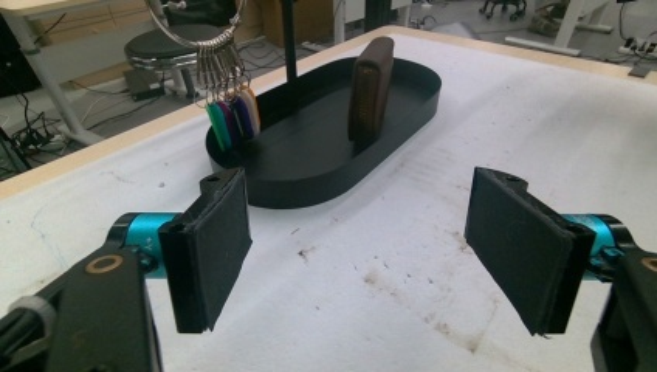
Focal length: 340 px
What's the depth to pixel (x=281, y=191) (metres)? It's about 0.261 metres away.
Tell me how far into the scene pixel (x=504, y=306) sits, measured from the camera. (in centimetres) 20.2 centimetres, roughly.
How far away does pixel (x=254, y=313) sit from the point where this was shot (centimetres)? I'd estimate 20.3 centimetres.
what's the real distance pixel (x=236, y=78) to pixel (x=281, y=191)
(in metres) It's about 0.115 metres.
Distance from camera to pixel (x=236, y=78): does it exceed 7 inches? yes
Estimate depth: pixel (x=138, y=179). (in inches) Approximately 12.3 inches.
